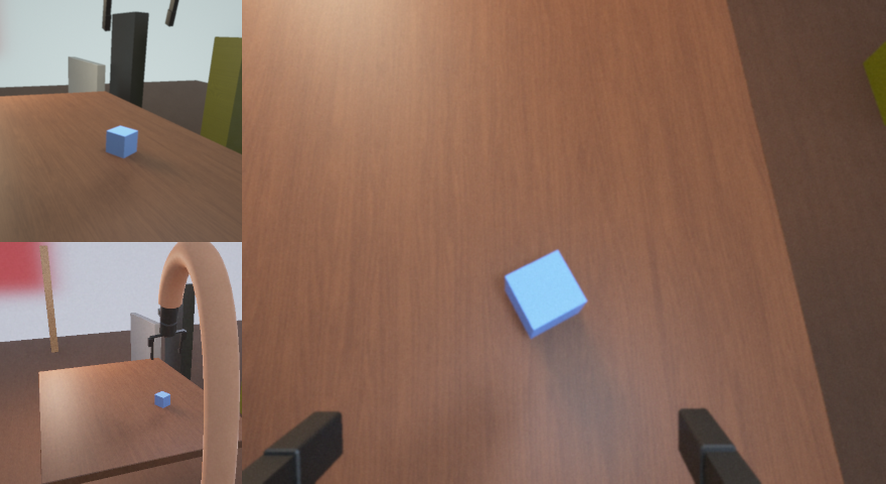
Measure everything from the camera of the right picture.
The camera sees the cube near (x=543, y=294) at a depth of thirty-five centimetres.
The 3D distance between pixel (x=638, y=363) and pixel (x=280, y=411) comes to twenty-eight centimetres.
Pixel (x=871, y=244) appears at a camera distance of one hundred twenty-six centimetres.
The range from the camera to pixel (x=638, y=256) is forty-two centimetres.
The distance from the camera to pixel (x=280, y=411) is thirty-five centimetres.
